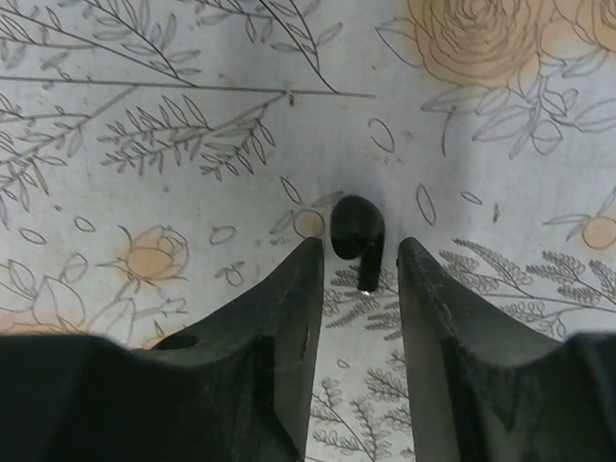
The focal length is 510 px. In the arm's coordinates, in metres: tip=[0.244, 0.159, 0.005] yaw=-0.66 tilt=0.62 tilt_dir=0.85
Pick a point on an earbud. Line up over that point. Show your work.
Earbud: at (355, 215)
Going straight down, the gripper lands at: (359, 249)
Offset right in the image ≈ -0.002 m
Offset up in the image ≈ 0.010 m
Image right, in the arm's axes = (cos(yaw), sin(yaw)) = (cos(-0.66), sin(-0.66)) = (0.790, -0.613)
Image up, in the arm's axes = (-sin(yaw), cos(yaw)) = (0.613, 0.790)
Move = offset right * image right + offset up * image up = -0.002 * (0.790, -0.613) + 0.010 * (0.613, 0.790) = (0.005, 0.009) m
New position = tip + move = (0.244, 0.159) + (0.005, 0.009) = (0.249, 0.168) m
Length of the move = sqrt(0.005^2 + 0.009^2) = 0.010 m
Already lined up (within 0.02 m)? 0.010 < 0.02, so yes
